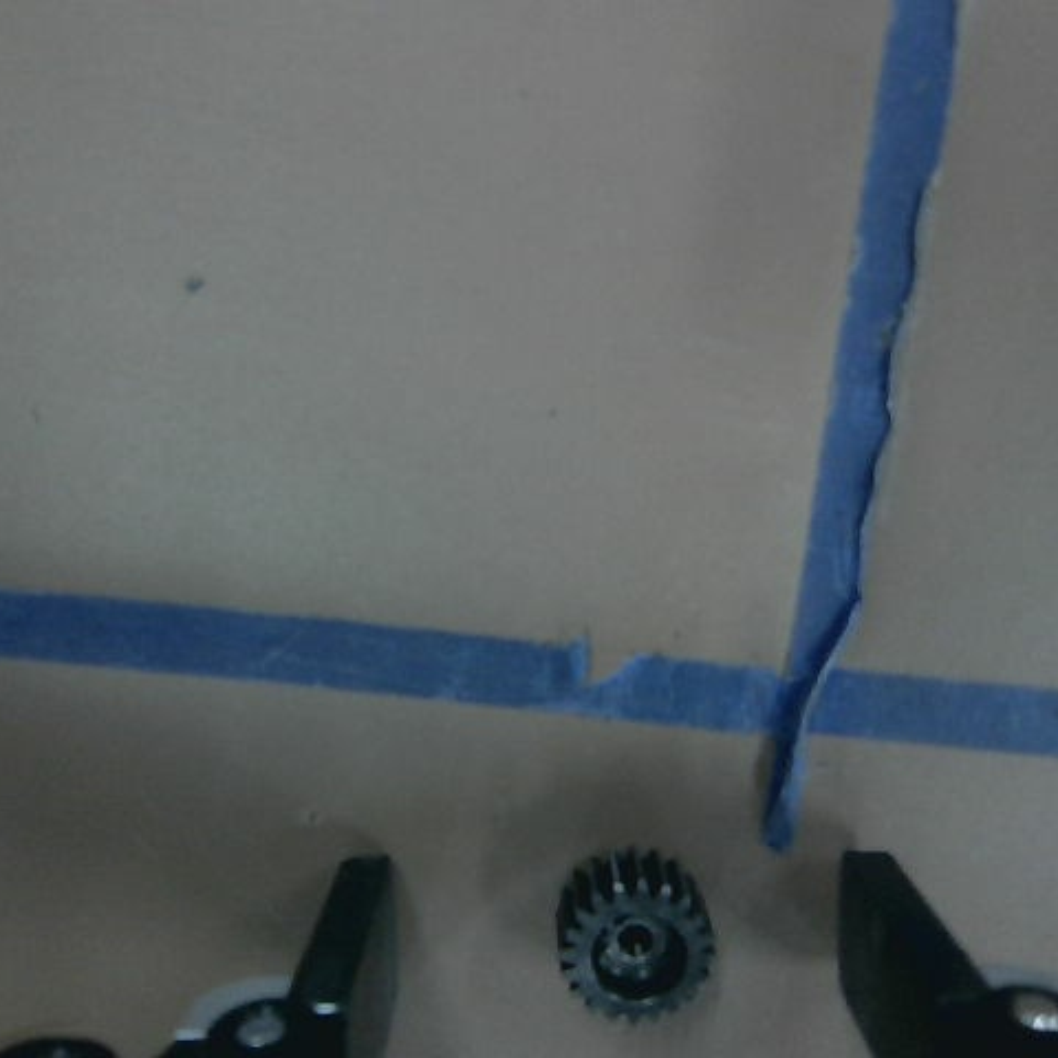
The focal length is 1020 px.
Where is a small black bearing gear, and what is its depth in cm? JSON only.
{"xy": [633, 924], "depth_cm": 14.5}
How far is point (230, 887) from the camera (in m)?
0.149
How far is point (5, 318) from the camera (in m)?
0.137
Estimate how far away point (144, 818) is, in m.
0.147
